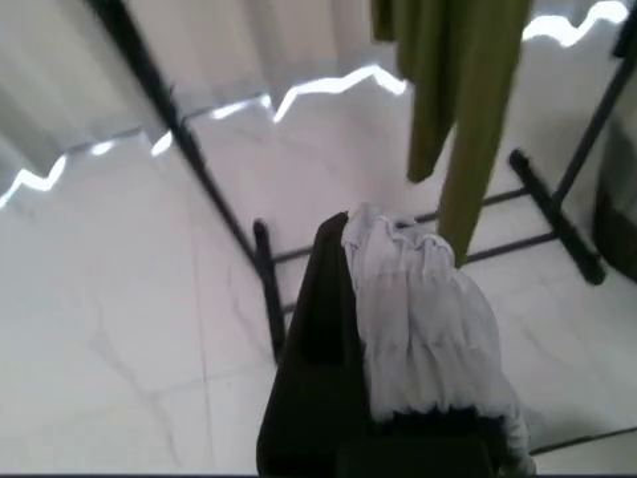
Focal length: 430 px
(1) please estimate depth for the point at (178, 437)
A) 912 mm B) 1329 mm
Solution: A)
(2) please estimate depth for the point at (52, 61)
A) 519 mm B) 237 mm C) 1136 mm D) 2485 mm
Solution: C)
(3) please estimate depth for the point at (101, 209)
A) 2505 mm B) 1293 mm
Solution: B)
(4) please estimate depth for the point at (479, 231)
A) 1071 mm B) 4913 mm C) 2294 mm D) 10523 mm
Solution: A)
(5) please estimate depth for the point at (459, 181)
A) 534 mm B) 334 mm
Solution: A)
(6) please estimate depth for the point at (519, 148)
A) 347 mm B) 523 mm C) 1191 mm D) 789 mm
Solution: C)
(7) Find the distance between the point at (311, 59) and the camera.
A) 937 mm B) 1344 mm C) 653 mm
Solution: B)
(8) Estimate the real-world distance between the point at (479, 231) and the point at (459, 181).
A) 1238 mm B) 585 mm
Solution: B)
